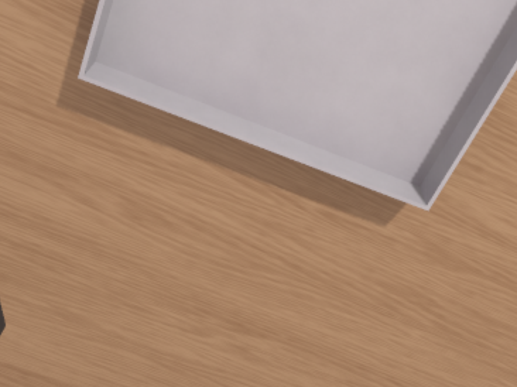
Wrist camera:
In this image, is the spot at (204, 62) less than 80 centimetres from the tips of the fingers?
yes
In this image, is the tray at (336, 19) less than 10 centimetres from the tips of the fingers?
no
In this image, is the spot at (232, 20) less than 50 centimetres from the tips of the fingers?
yes
